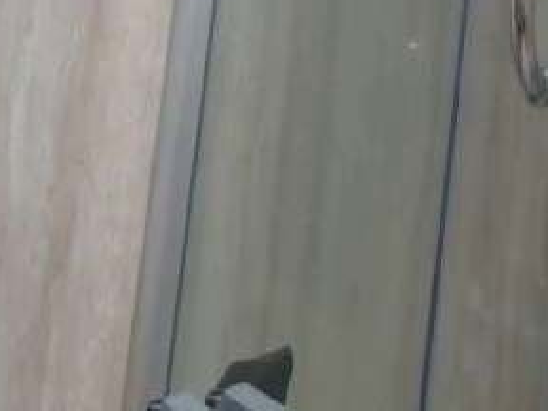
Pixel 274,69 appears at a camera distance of 63.7 centimeters.
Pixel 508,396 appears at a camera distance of 38.4 centimeters.
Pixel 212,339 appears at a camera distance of 67.2 centimeters.
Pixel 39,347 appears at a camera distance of 68.0 centimeters.
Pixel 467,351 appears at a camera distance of 40.4 centimeters.
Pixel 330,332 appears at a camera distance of 51.2 centimeters.
